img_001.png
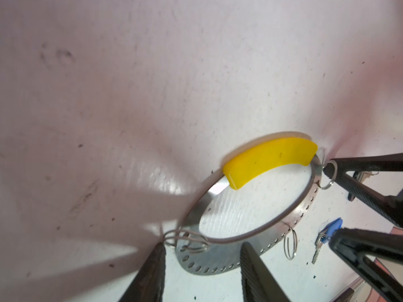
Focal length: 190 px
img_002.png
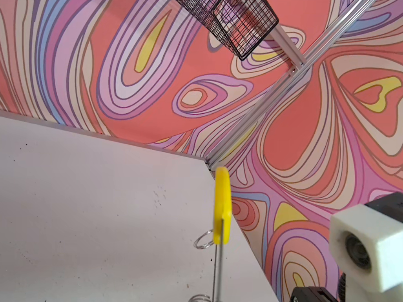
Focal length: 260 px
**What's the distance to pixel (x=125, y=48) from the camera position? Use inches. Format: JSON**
{"result_in": 23.3}

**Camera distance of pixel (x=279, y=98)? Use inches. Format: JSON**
{"result_in": 35.8}

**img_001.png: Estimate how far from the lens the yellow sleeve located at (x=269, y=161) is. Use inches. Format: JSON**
{"result_in": 4.5}

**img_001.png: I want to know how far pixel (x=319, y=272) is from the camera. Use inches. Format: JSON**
{"result_in": 10.9}

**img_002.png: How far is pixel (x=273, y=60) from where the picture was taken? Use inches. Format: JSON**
{"result_in": 32.6}

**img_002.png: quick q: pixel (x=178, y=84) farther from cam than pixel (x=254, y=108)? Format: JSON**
{"result": false}

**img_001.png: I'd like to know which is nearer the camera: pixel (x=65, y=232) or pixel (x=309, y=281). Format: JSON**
{"result": "pixel (x=65, y=232)"}

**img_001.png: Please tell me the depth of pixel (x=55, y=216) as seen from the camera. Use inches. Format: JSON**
{"result_in": 2.6}

